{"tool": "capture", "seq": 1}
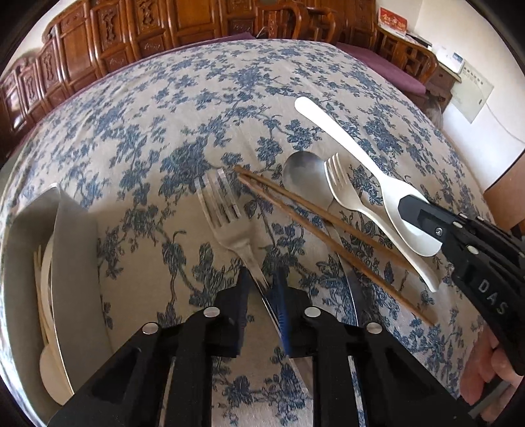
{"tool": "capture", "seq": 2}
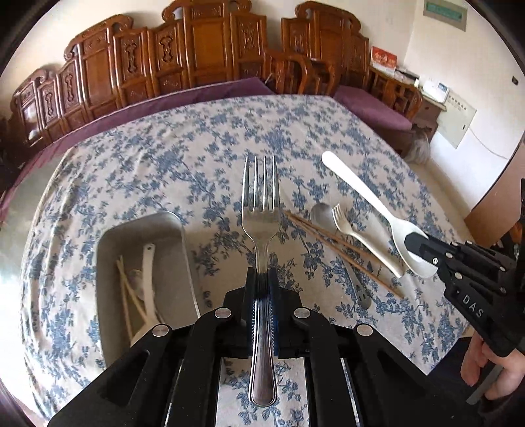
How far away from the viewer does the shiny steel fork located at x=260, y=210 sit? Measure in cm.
14.4 cm.
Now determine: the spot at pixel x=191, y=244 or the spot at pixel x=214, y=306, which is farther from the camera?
The spot at pixel x=191, y=244.
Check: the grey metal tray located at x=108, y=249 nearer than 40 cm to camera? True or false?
True.
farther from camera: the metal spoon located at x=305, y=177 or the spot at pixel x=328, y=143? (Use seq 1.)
The spot at pixel x=328, y=143.
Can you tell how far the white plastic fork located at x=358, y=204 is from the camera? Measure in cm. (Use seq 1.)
15.4 cm.
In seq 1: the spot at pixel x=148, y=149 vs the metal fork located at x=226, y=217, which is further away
The spot at pixel x=148, y=149.
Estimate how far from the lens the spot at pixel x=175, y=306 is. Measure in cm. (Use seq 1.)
11.9 cm.
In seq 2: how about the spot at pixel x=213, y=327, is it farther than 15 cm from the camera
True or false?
False.
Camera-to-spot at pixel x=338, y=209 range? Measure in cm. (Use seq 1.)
15.5 cm.
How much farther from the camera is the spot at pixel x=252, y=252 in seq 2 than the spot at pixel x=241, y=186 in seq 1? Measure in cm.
10.2 cm.
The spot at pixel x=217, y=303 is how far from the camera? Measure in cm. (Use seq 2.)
22.1 cm.
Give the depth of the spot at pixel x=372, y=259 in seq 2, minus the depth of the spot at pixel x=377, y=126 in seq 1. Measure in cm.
5.0 cm.
